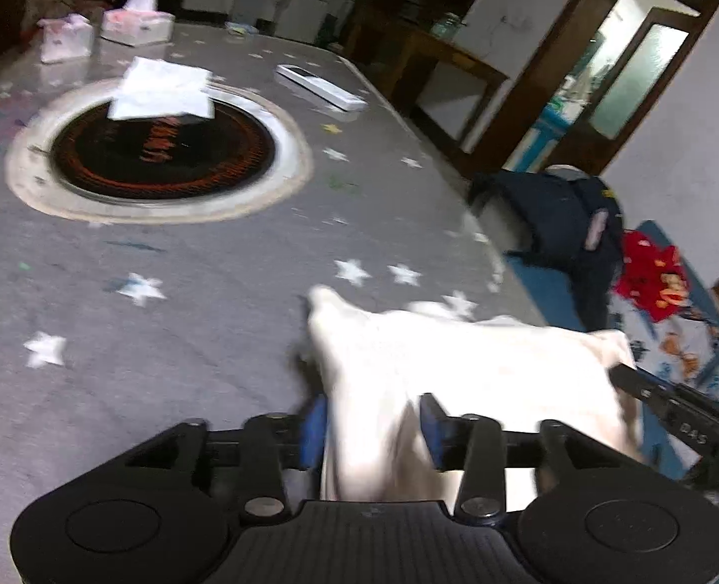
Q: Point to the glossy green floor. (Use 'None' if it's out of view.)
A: None
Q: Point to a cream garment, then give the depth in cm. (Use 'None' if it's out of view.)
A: column 460, row 359, 21.0 cm
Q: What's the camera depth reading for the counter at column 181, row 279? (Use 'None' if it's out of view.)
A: 20.1 cm.
